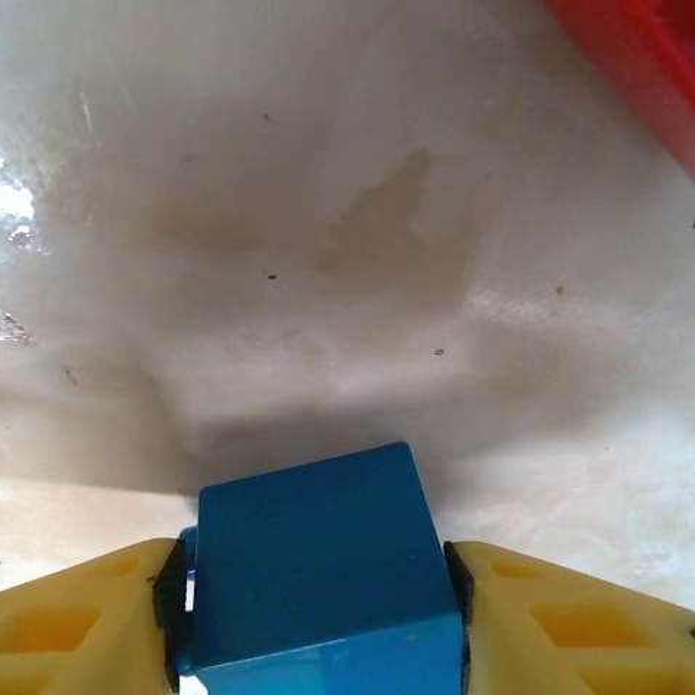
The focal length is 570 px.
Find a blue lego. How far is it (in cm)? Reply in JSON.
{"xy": [325, 597], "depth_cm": 8.1}
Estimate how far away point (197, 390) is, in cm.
8.7
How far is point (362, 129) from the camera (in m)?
0.065
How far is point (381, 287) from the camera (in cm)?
7.9
